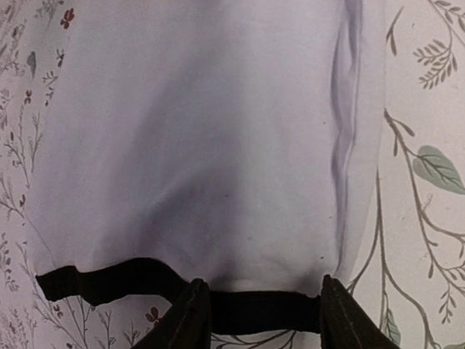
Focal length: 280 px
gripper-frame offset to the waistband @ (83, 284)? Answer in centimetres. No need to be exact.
left: 10 cm, down: 3 cm and forward: 1 cm
